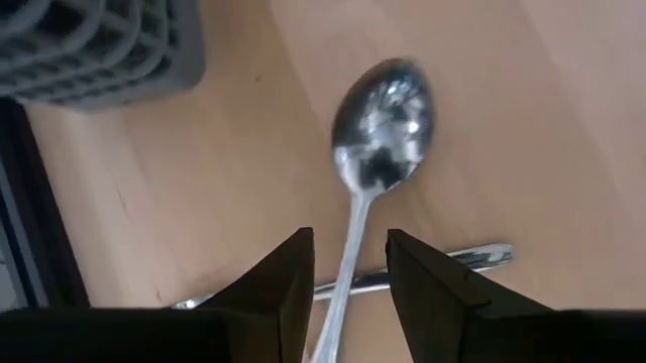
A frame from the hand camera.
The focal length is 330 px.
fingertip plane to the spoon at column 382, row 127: 3.1 centimeters
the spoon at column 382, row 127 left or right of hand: right
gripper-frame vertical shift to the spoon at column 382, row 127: up: 3.3 centimeters
